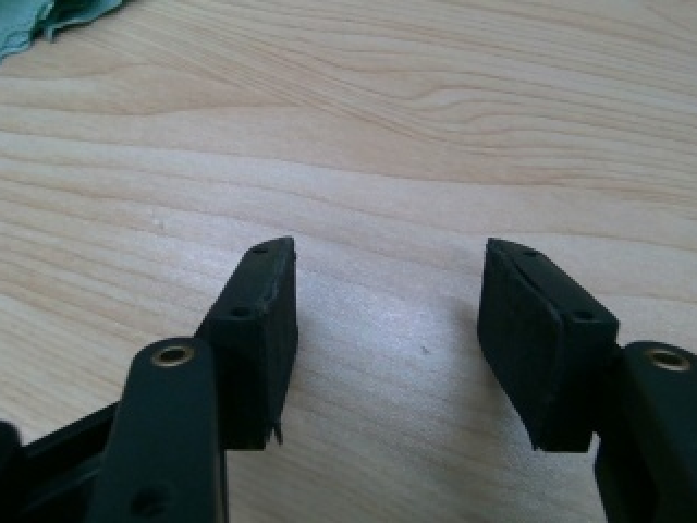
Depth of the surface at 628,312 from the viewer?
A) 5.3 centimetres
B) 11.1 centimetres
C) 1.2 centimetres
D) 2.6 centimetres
B
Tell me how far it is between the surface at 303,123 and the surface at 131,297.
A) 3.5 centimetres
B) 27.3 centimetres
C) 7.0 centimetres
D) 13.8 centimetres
C
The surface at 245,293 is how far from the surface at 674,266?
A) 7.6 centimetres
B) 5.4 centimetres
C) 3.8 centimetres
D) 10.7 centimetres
D
